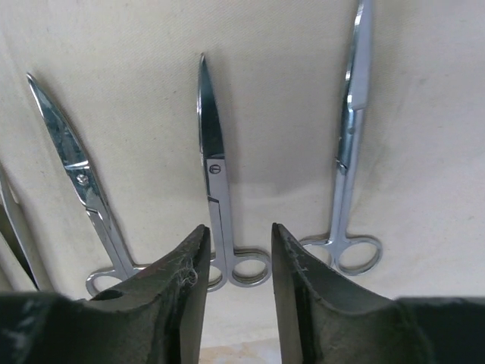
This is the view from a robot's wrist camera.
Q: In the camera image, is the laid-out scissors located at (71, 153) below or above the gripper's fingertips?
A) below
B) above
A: B
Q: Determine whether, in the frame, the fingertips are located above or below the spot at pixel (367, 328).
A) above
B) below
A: A
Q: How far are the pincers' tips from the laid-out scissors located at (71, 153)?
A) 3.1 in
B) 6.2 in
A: A
